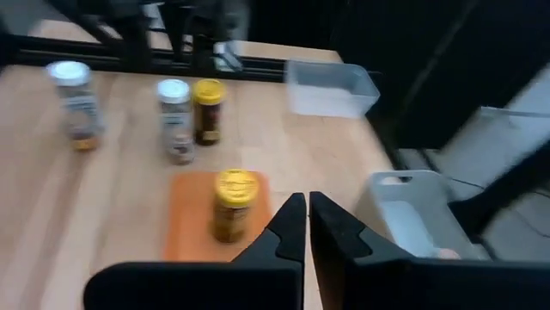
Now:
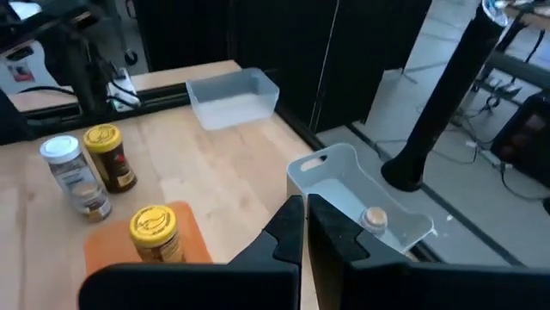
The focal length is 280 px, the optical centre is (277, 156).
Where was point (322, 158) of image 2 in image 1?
[404, 179]
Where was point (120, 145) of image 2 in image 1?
[221, 103]
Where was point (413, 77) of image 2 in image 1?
[515, 122]
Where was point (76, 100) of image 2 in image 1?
[188, 49]
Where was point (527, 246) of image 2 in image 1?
out of view
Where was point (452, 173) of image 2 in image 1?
[526, 241]
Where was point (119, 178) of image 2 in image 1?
[208, 132]
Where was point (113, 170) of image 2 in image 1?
[207, 124]
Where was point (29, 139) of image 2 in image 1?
[142, 72]
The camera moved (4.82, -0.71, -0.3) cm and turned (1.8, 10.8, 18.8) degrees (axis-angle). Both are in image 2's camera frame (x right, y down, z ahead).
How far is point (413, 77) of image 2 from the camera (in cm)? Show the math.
Same point in image 1: (515, 122)
Lens distortion: small
With the camera's turn undone = (515, 122) rotated by (-1.8, -10.8, -18.8) degrees = (417, 77)
Shift in x = 417 − 413 = 4 px, too small to triangulate
Depth by eye ≈ 293.6 cm
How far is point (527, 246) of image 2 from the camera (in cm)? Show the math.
Same point in image 1: out of view, so can't triangulate
Depth by eye ≈ 148.1 cm
